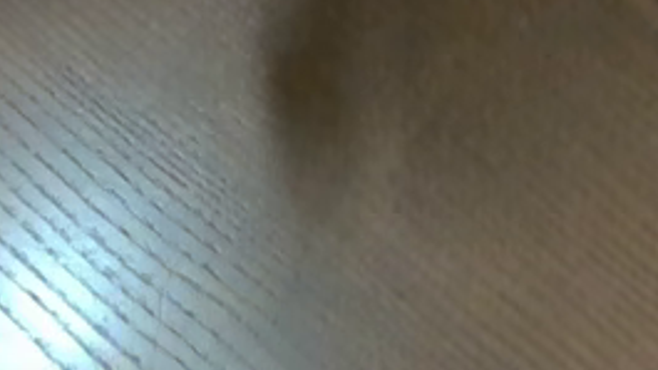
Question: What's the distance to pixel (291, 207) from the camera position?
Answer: Looks like 22.7 cm.

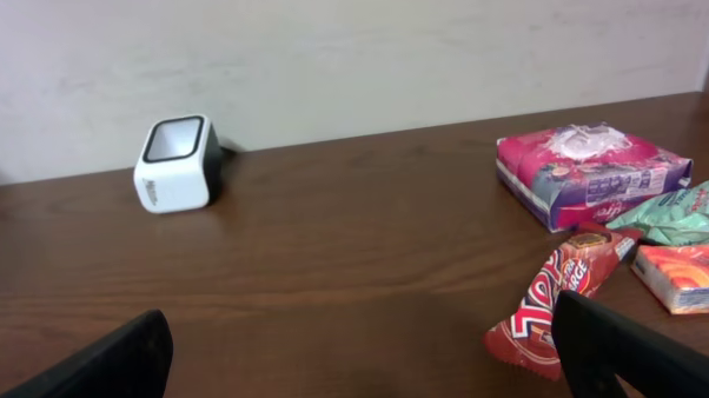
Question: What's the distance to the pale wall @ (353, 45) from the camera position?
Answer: Looks like 52.6 cm.

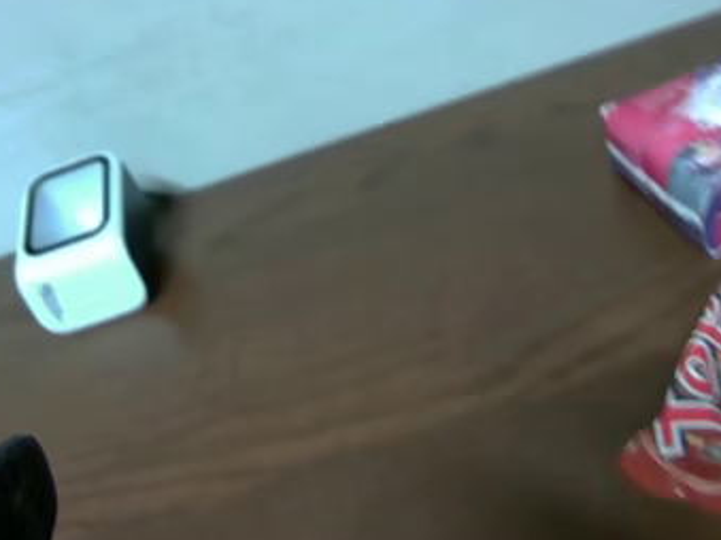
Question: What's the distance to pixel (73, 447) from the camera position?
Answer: Looks like 44.2 cm.

